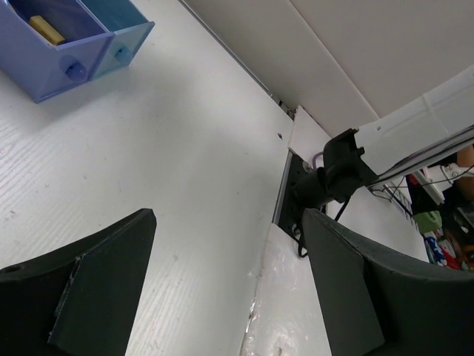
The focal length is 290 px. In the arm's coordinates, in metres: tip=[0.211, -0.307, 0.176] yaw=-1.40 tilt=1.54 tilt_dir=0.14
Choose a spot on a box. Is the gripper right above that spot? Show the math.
Box: pixel (56, 55)
Going straight down, the gripper lands at: (110, 290)
Error right in the image ≈ -0.115 m
Error up in the image ≈ 0.159 m
Image right, in the arm's axes = (cos(yaw), sin(yaw)) = (cos(-1.40), sin(-1.40)) = (0.170, -0.985)
Image up, in the arm's axes = (-sin(yaw), cos(yaw)) = (0.985, 0.170)
Move = error right × image right + error up × image up = -0.115 × (0.170, -0.985) + 0.159 × (0.985, 0.170) = (0.137, 0.140) m
Goal = tip + move = (0.211, -0.307) + (0.137, 0.140) = (0.348, -0.167) m
Distance to move = √(0.137² + 0.140²) = 0.196 m
Lined up (within 0.02 m)? 0.196 ≥ 0.02, so no
